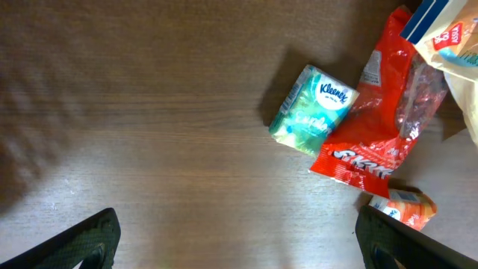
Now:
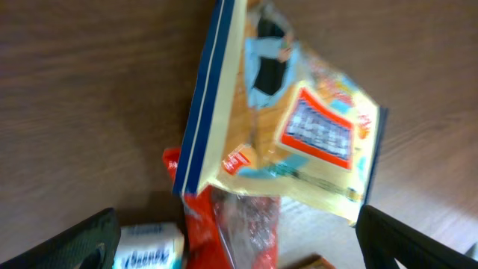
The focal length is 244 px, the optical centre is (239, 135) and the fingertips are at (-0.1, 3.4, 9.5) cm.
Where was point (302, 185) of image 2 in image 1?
out of view
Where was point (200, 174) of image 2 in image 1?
[426, 31]
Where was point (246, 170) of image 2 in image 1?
[446, 52]
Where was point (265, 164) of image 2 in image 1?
[468, 52]
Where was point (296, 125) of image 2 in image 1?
out of view
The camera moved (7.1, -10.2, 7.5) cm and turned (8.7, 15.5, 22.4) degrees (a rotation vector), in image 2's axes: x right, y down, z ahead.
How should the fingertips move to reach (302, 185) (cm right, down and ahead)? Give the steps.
Match in image 1: out of view, so can't triangulate
Estimated depth: about 16.6 cm
Right of the camera = (x - centre x) * depth / focal length = (302 - 239) * 16.6 / 244 = 4.3 cm
Down from the camera = (y - centre y) * depth / focal length = (185 - 135) * 16.6 / 244 = 3.4 cm
Offset = (right, down, depth) - fingertips = (4.3, 3.4, 16.6) - (-0.1, 3.4, 9.5) = (4.4, 0.0, 7.1) cm
Between the fingers? no
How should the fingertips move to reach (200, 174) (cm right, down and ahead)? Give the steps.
Match in image 1: (426, 31)
Lens distortion: small
Corrected for the turn = (426, 31) rotated by (-8.7, -15.5, -22.4) degrees = (296, 42)
Shift in y = 42 - 174 = -132 px
Pixels from centre = 42 - 135 = -93 px
Depth = (focal length * move down - pixels from centre * move ahead) / shift = (244 * (-10.2) - (-93) * 7.5) / (-132) = (-2488.8 - (-697.5)) / (-132) = -1791.3 / (-132) = 13.6 cm
Right of the camera = (x - centre x) * depth / focal length = (200 - 239) * 13.6 / 244 = -2.2 cm
Down from the camera = (y - centre y) * depth / focal length = (174 - 135) * 13.6 / 244 = 2.2 cm
Offset = (right, down, depth) - fingertips = (-2.2, 2.2, 13.6) - (-0.1, 3.4, 9.5) = (-2.1, -1.2, 4.1) cm
Between the fingers? no
